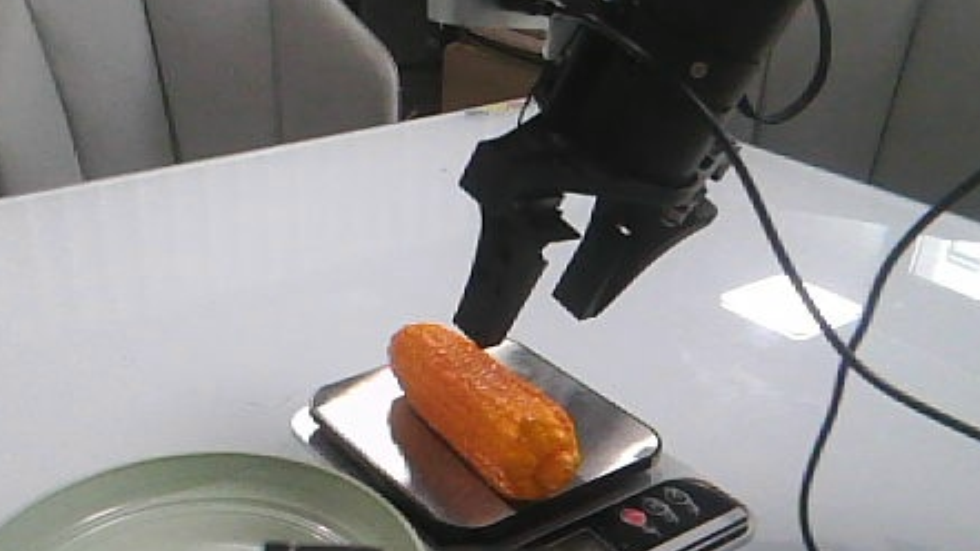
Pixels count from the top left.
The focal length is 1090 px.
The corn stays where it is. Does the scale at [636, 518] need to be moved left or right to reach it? Left.
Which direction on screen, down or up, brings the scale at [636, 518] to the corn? Up.
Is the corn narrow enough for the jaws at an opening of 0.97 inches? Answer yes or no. No.
